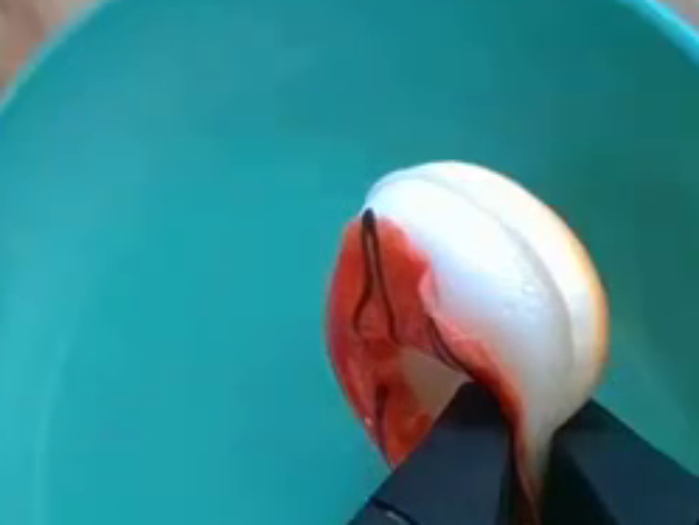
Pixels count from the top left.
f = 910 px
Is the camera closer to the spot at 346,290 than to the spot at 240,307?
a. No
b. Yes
b
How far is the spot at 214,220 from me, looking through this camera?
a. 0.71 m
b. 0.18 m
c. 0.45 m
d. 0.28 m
b
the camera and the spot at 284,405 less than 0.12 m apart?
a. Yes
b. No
b
